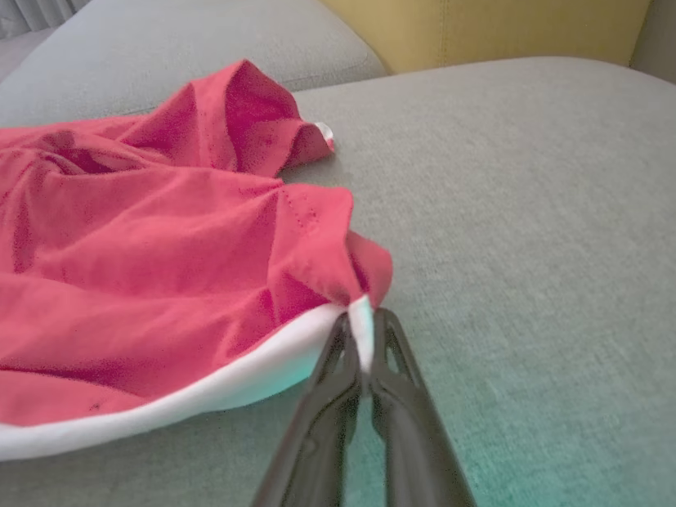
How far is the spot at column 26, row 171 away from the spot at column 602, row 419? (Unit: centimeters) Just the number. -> 23.1
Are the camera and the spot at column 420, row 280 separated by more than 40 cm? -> No
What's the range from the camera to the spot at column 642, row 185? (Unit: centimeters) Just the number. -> 19.2
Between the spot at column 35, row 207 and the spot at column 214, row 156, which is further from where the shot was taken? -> spot at column 214, row 156
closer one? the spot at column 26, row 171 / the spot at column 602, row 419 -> spot at column 602, row 419
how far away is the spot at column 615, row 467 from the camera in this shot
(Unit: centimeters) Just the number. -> 10.3
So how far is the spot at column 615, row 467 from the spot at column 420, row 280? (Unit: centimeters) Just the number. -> 8.7
